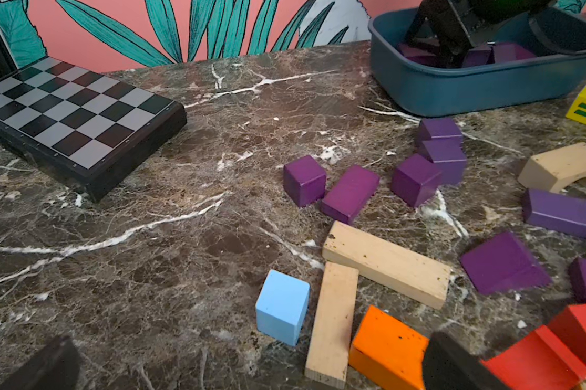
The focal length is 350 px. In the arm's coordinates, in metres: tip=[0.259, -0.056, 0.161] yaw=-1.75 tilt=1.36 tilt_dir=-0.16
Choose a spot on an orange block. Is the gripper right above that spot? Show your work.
Orange block: pixel (388, 345)
Spot straight below the gripper: below the picture
Gap right in the picture ~ 0.076 m
Gap up in the picture ~ 0.053 m
Picture right, in the arm's axes = (cos(yaw), sin(yaw)) = (cos(-1.75), sin(-1.75)) = (-0.178, -0.984)
Picture up, in the arm's axes = (-sin(yaw), cos(yaw)) = (0.984, -0.178)
Move = gap right * picture right + gap up * picture up = 0.076 * (-0.178, -0.984) + 0.053 * (0.984, -0.178) = (0.039, -0.084) m
Target = tip + move = (0.259, -0.056) + (0.039, -0.084) = (0.298, -0.140) m
Distance to move = sqrt(0.039**2 + (-0.084)**2) = 0.093 m
Lined up (within 0.02 m)? 0.093 >= 0.02, so no
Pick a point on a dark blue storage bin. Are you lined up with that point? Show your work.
Dark blue storage bin: pixel (430, 91)
Spot straight below the gripper: below the picture
Gap right in the picture ~ 0.192 m
Gap up in the picture ~ 0.294 m
Picture right, in the arm's axes = (cos(yaw), sin(yaw)) = (cos(-1.75), sin(-1.75)) = (-0.178, -0.984)
Picture up, in the arm's axes = (-sin(yaw), cos(yaw)) = (0.984, -0.178)
Move = gap right * picture right + gap up * picture up = 0.192 * (-0.178, -0.984) + 0.294 * (0.984, -0.178) = (0.255, -0.241) m
Target = tip + move = (0.259, -0.056) + (0.255, -0.241) = (0.514, -0.297) m
Distance to move = sqrt(0.255**2 + (-0.241)**2) = 0.351 m
Lined up (within 0.02 m)? 0.351 >= 0.02, so no
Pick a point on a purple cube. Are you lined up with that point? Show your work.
Purple cube: pixel (304, 177)
Spot straight below the gripper: below the picture
Gap right in the picture ~ 0.043 m
Gap up in the picture ~ 0.192 m
Picture right, in the arm's axes = (cos(yaw), sin(yaw)) = (cos(-1.75), sin(-1.75)) = (-0.178, -0.984)
Picture up, in the arm's axes = (-sin(yaw), cos(yaw)) = (0.984, -0.178)
Move = gap right * picture right + gap up * picture up = 0.043 * (-0.178, -0.984) + 0.192 * (0.984, -0.178) = (0.181, -0.076) m
Target = tip + move = (0.259, -0.056) + (0.181, -0.076) = (0.440, -0.132) m
Distance to move = sqrt(0.181**2 + (-0.076)**2) = 0.196 m
Lined up (within 0.02 m)? 0.196 >= 0.02, so no
